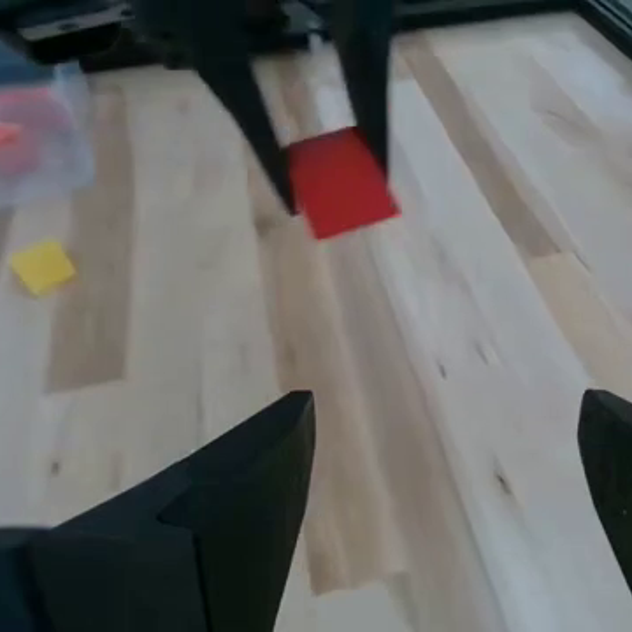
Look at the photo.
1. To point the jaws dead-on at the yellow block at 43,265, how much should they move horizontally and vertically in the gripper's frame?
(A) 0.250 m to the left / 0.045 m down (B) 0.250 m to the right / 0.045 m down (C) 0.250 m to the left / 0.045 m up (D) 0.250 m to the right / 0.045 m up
A
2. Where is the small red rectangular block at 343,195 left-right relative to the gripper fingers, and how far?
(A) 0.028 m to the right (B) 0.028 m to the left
B
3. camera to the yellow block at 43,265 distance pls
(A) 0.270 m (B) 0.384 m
B
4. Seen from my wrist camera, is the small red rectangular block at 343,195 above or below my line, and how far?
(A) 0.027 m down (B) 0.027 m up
B
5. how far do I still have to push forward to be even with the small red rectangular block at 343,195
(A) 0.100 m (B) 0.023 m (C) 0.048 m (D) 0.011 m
A
